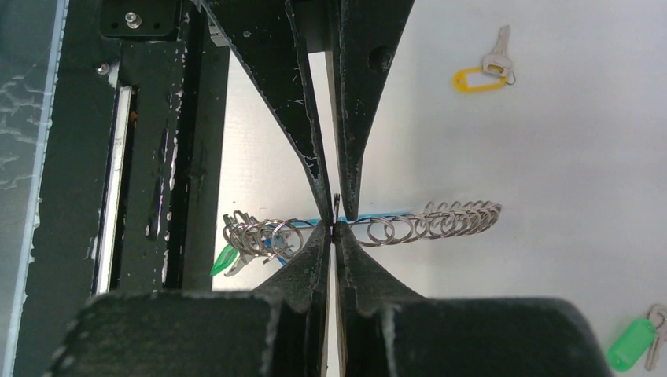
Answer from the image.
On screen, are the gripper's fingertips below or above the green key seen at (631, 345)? above
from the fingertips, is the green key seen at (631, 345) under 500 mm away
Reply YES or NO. YES
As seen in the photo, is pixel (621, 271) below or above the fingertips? below
